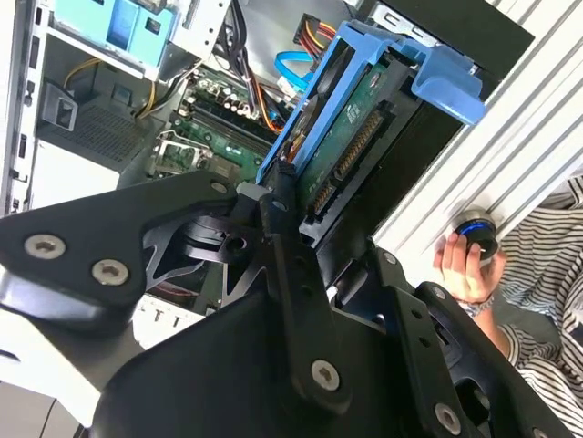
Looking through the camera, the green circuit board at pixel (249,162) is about 51 centimeters away.
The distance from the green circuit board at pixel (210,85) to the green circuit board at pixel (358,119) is 37 centimeters.
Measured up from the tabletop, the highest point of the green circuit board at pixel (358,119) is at 37 centimeters.
